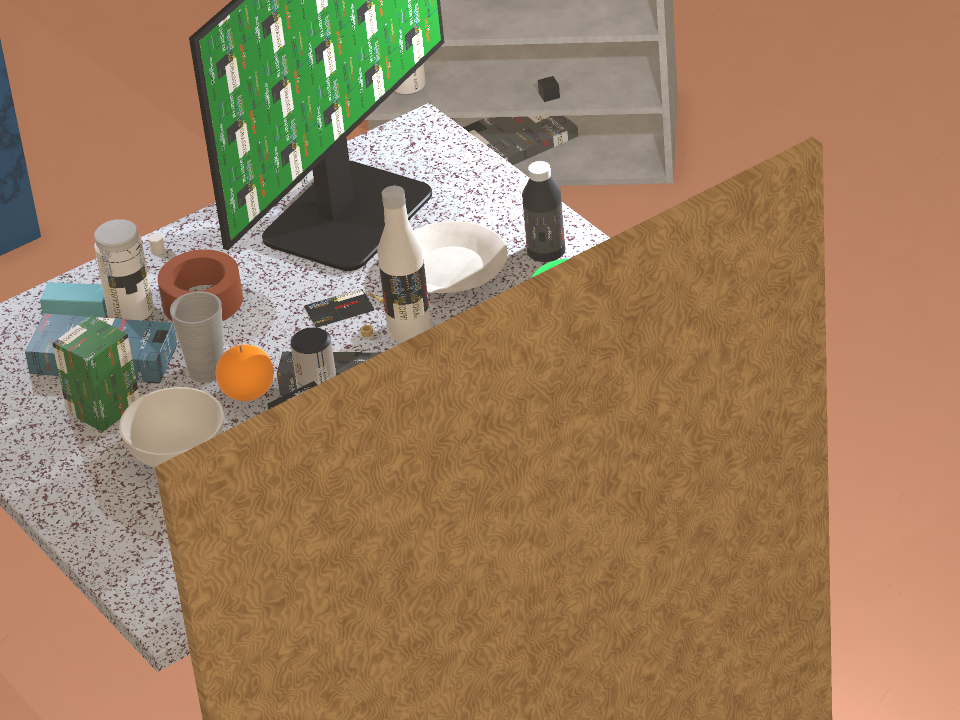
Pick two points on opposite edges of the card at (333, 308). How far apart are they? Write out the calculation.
Actual size ≈ 8.6 cm
Endpoints: (309, 316), (368, 299)
Size in the image = √((368 − 309)² + (316 − 299)²) = 61 px
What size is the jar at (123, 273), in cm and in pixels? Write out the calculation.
Actual size ≈ 14.1 cm
Endpoints: (113, 220), (132, 319)
Size in the image = √((132 − 113)² + (319 − 220)²) = 101 px
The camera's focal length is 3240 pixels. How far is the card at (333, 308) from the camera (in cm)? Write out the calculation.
Distance = focal length × actual size / size in the image = 3240 × 8.6 / 61 = 456.8 cm
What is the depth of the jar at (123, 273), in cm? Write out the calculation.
Distance = focal length × actual size / size in the image = 3240 × 14.1 / 101 = 452.3 cm
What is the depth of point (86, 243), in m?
6.077
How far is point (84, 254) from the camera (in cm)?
605.1
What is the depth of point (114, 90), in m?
6.471
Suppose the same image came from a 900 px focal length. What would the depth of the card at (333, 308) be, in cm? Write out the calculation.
Distance = focal length × actual size / size in the image = 900 × 8.6 / 61 = 126.9 cm
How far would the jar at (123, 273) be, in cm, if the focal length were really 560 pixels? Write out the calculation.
Distance = focal length × actual size / size in the image = 560 × 14.1 / 101 = 78.2 cm
